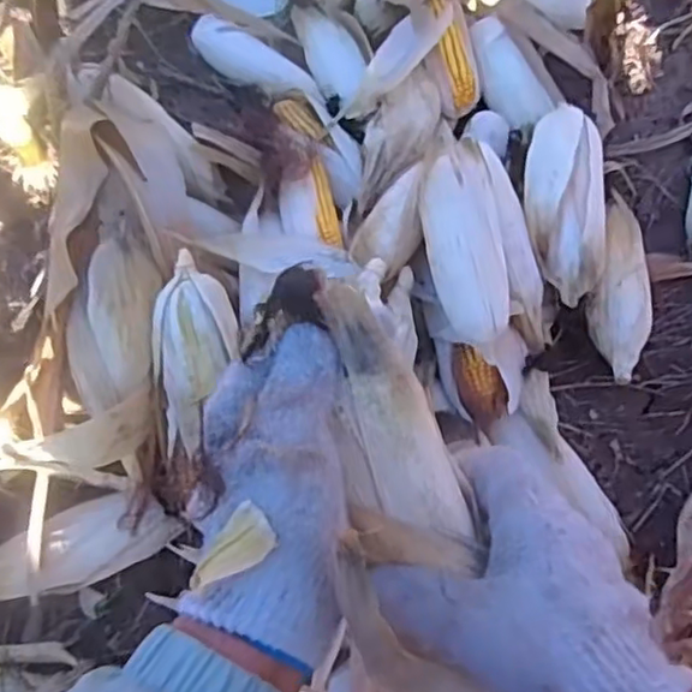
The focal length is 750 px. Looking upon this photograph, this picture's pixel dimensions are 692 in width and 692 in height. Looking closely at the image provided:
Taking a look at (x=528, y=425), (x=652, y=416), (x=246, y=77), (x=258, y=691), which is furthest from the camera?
(x=246, y=77)

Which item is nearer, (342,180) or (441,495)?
(441,495)

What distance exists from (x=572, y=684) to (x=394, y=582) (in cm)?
8.7

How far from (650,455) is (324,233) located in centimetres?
42.0

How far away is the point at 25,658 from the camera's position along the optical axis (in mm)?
673

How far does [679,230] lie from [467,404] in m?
0.343

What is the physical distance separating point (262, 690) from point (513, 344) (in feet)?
1.720

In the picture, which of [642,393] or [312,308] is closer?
[312,308]

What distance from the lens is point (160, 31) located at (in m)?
0.968

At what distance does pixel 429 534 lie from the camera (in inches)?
13.61

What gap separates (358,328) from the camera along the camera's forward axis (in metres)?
0.332

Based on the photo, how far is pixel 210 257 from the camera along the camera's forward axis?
30.46 inches

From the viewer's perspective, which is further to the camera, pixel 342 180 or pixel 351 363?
pixel 342 180

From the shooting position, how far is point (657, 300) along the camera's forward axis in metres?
0.836

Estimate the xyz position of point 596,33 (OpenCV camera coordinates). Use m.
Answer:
(0.290, -0.360, 0.875)

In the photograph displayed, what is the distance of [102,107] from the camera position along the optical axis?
30.51 inches

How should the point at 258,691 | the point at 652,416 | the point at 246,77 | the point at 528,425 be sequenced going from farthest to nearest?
1. the point at 246,77
2. the point at 652,416
3. the point at 528,425
4. the point at 258,691

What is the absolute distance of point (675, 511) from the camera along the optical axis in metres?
0.767

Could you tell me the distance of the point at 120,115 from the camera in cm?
76.3

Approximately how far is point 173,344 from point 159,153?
0.622ft

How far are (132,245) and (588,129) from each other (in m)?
0.496

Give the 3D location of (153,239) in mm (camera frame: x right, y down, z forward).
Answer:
(-185, -102, 739)

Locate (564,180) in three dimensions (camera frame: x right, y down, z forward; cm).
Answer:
(22.8, -17.2, 78.8)
